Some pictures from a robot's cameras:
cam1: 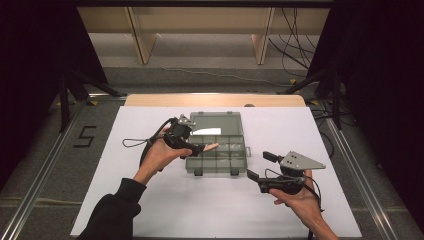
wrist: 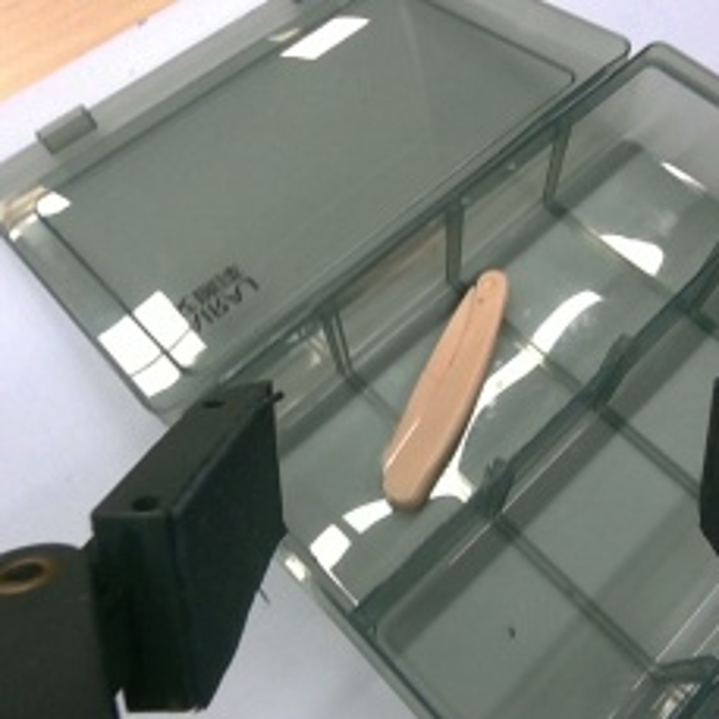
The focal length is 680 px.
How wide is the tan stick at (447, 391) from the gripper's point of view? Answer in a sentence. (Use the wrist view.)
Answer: The tan stick at (447, 391) measures 0.7 in across.
